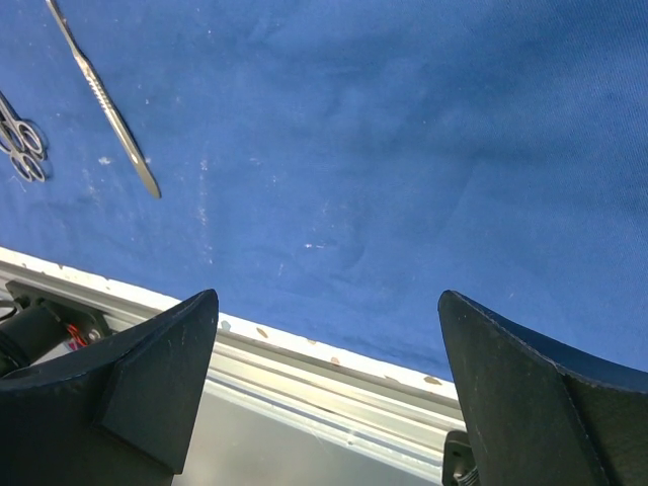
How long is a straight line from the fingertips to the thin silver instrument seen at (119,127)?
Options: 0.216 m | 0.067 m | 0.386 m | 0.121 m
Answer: 0.216 m
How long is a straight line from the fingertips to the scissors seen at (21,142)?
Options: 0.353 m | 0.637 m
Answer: 0.353 m
